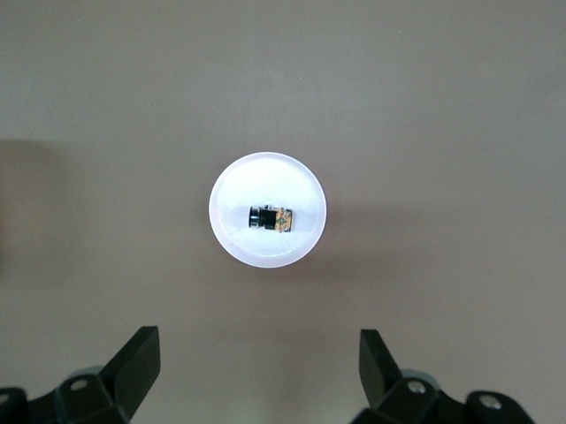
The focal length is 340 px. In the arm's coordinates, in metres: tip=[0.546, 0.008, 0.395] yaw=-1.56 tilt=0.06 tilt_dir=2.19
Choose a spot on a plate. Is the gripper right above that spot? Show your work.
Plate: at (266, 251)
Where the gripper would land: (288, 215)
Offset right in the image ~ -0.037 m
Offset up in the image ~ -0.063 m
Image right, in the arm's axes = (cos(yaw), sin(yaw)) = (cos(-1.56), sin(-1.56)) = (0.011, -1.000)
Image up, in the arm's axes = (-sin(yaw), cos(yaw)) = (1.000, 0.011)
Move = offset right * image right + offset up * image up = -0.037 * (0.011, -1.000) + (-0.063) * (1.000, 0.011) = (-0.063, 0.036) m
Goal = tip + move = (0.546, 0.008) + (-0.063, 0.036) = (0.483, 0.044) m
Length of the move = sqrt((-0.063)**2 + 0.036**2) = 0.073 m
Lined up (within 0.02 m)? 0.073 >= 0.02, so no
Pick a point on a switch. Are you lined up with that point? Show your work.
Switch: at (270, 216)
Where the gripper would land: (288, 215)
Offset right in the image ~ -0.028 m
Offset up in the image ~ -0.001 m
Image right, in the arm's axes = (cos(yaw), sin(yaw)) = (cos(-1.56), sin(-1.56)) = (0.011, -1.000)
Image up, in the arm's axes = (-sin(yaw), cos(yaw)) = (1.000, 0.011)
Move = offset right * image right + offset up * image up = -0.028 * (0.011, -1.000) + (-0.001) * (1.000, 0.011) = (-0.001, 0.028) m
Goal = tip + move = (0.546, 0.008) + (-0.001, 0.028) = (0.545, 0.036) m
Length of the move = sqrt((-0.001)**2 + 0.028**2) = 0.028 m
Lined up (within 0.02 m)? 0.028 >= 0.02, so no
